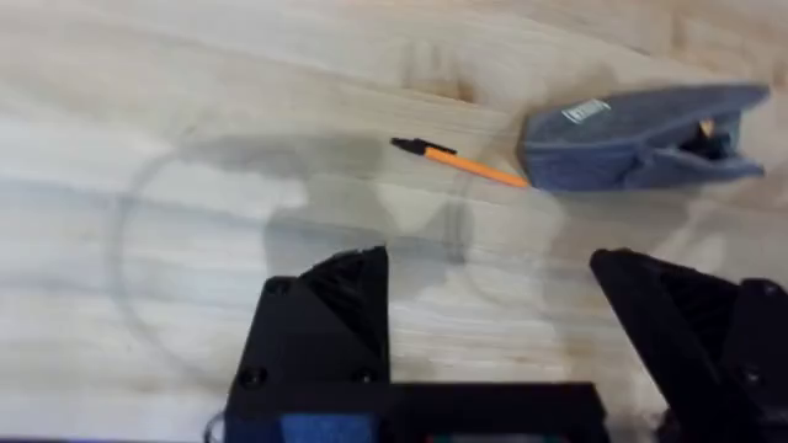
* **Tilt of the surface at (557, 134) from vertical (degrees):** 24
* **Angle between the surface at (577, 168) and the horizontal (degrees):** 66
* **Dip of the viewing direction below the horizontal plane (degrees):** 75
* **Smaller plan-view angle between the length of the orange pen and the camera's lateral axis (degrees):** 17
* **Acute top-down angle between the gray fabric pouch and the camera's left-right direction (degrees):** 4
